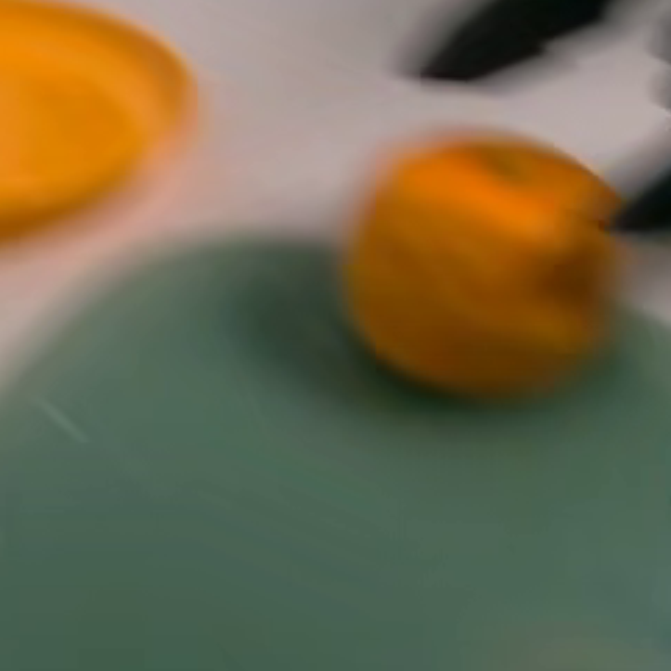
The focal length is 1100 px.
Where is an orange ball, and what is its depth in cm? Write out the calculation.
Position in the image: (485, 251)
Edge pixels: (346, 267), (616, 267)
Size in the image = 616 − 346 = 270 px
Real size ≈ 6.5 cm
Distance = focal length × real size / size in the image = 1100 × 6.5 / 270 = 26.5 cm
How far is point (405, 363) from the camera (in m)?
0.272
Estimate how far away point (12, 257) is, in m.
0.331
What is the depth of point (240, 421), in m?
0.272
